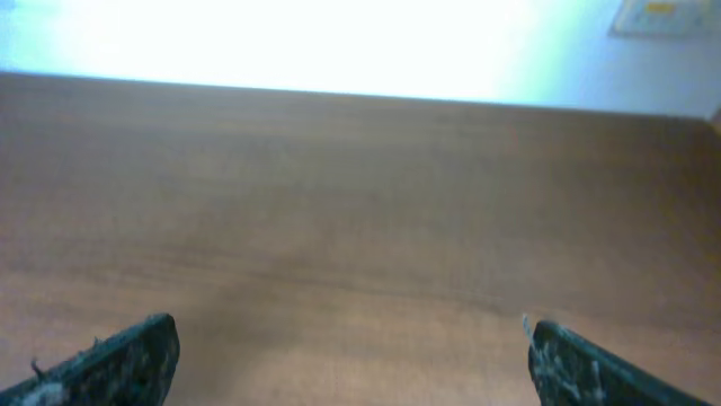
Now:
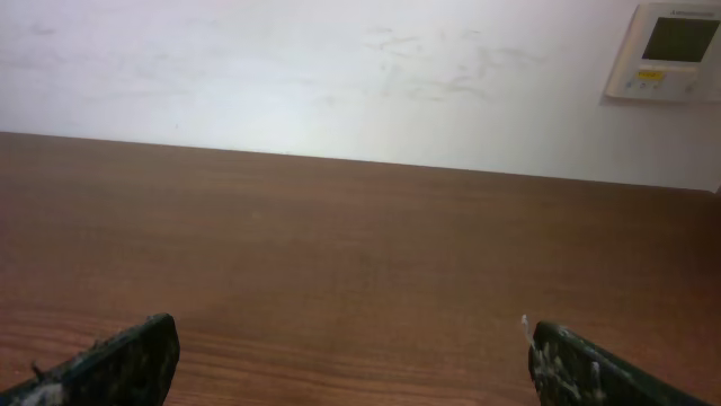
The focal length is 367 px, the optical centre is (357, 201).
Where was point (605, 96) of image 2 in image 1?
[613, 29]
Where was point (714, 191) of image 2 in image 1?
[709, 116]
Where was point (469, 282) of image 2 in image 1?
[461, 218]
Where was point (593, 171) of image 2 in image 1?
[594, 103]
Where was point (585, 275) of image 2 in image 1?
[560, 210]
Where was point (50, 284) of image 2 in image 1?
[137, 226]
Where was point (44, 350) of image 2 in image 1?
[151, 276]
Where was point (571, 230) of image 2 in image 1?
[559, 167]
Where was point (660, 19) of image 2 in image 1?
out of view
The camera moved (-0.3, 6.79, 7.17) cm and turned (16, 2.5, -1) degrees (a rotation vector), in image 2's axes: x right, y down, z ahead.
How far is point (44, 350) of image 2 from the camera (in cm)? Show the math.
In image 1: (151, 276)
Lens distortion: small
Corrected for the turn = (151, 276) rotated by (-16, -2.5, 1) degrees = (104, 392)
Disparity in x = 104 - 44 = 60 px
Pixels from centre = 104 - 357 = -253 px
Depth = (focal length · move right - pixels from centre · move ahead) / disparity = (367 · (-0.3) - (-253) · 7.17) / 60 = (-110.1 - (-1814.01)) / 60 = 1703.91 / 60 = 28.4 cm
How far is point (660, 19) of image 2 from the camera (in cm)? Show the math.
In image 1: out of view, so can't triangulate
Depth by eye ≈ 49.2 cm
